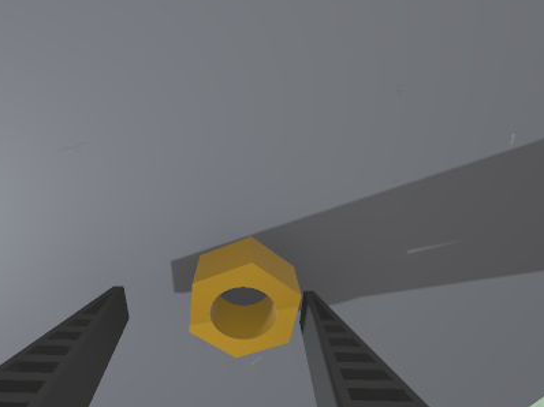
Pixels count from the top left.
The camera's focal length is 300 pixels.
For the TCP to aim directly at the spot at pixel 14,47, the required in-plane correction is 2 in left and 3 in up.
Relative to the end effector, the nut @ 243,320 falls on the right.
